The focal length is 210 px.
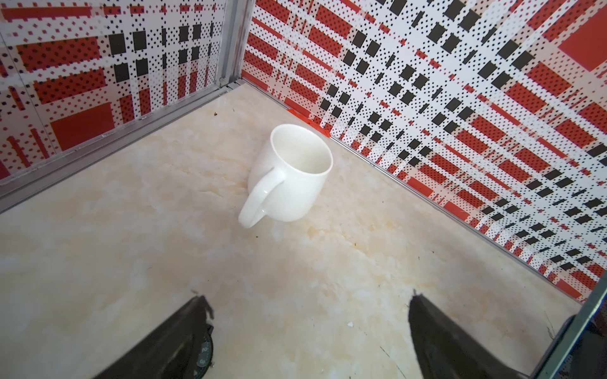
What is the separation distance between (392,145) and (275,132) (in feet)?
1.18

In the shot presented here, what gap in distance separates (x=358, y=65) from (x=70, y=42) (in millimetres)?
411

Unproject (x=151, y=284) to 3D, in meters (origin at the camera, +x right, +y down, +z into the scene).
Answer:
(-0.135, 0.079, 0.186)

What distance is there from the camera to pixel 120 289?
17.5 centimetres

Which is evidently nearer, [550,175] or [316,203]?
[316,203]

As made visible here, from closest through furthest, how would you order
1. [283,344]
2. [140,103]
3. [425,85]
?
[283,344] < [140,103] < [425,85]

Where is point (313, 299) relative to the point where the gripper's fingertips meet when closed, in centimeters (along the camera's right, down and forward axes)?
(0.8, 6.8, 14.4)

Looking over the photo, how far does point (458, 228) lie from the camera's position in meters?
0.48

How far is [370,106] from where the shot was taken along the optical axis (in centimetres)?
46.7

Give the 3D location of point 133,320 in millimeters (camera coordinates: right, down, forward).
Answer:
(-137, 98, 168)

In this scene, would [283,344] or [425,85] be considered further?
[425,85]

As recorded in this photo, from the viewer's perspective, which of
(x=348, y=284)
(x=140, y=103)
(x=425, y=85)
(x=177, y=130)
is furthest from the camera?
(x=425, y=85)

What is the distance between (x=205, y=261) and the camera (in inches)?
8.47

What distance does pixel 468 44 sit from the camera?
0.36m

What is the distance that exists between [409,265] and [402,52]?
1.159 ft

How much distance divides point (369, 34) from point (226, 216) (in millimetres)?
387

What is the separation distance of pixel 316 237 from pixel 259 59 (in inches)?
15.23

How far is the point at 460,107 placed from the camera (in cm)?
41.9

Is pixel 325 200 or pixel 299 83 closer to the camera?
pixel 325 200

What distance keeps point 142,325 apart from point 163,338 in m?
0.14

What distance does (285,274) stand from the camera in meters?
0.24

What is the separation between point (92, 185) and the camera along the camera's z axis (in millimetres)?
212

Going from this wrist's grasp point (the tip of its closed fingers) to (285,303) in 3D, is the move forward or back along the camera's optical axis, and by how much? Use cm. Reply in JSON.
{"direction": "forward", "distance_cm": 12.9}

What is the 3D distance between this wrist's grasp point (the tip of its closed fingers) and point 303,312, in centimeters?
15.1

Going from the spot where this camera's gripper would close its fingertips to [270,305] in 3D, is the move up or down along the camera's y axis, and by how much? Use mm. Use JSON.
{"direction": "down", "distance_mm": 63}

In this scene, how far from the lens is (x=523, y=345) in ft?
1.13

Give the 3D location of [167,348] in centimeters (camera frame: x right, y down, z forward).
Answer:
(-4.6, 5.0, 7.0)
